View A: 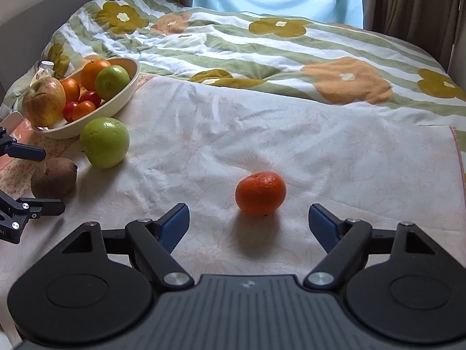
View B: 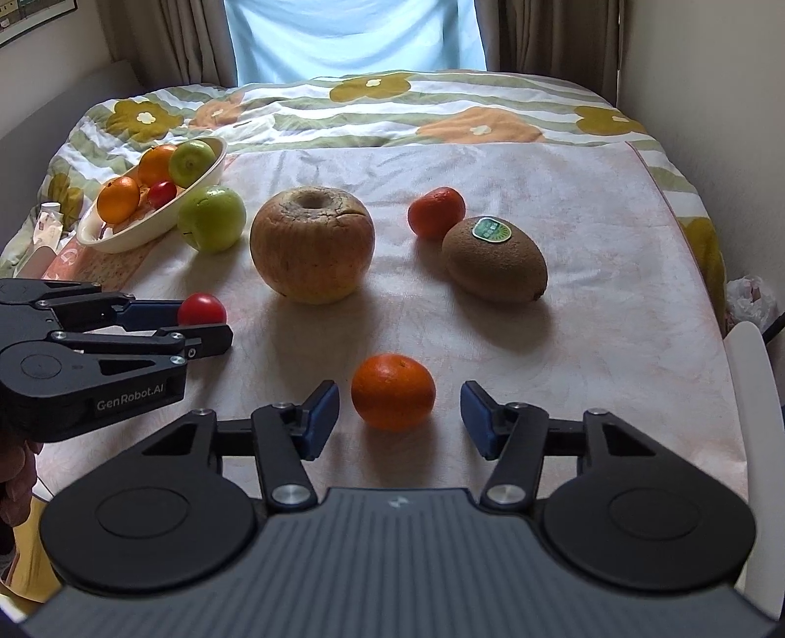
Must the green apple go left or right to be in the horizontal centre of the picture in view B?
right
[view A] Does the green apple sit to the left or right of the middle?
left
